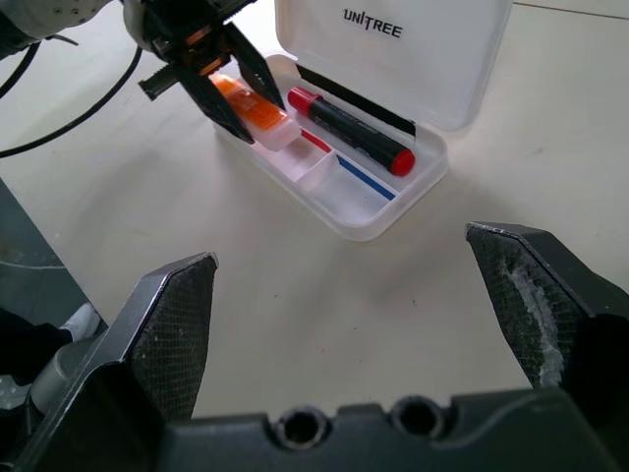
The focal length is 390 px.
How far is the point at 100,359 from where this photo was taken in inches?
2.41

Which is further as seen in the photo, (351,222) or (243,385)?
(351,222)

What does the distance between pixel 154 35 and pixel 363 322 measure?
21.5 cm

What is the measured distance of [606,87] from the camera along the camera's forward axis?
261 mm

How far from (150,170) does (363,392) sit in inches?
9.41

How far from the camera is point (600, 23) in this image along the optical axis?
0.294m

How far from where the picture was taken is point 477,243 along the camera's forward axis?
97 mm

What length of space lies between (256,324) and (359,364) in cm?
6.3

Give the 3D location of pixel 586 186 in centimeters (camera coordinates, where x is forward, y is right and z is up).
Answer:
(22.6, 16.3, 2.9)

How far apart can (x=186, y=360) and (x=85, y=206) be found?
0.931 feet

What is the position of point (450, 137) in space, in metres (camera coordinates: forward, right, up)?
(0.267, 0.097, 0.068)

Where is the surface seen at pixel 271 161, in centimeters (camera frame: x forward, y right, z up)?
(29.1, -2.8, 5.5)

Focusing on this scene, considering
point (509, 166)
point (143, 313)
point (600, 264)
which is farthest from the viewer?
point (509, 166)

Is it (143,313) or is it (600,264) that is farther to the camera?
(600,264)

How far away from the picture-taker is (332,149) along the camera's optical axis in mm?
269

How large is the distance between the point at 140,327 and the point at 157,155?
0.289 m

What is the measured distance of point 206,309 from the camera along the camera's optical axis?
9.3 centimetres

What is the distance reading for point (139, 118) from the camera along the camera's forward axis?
357 millimetres

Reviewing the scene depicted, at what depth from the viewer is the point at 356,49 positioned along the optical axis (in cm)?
27.5

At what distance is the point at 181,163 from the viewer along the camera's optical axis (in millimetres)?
313

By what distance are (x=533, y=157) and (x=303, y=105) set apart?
0.543 feet

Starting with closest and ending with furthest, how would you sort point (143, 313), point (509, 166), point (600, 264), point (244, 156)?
point (143, 313), point (600, 264), point (509, 166), point (244, 156)
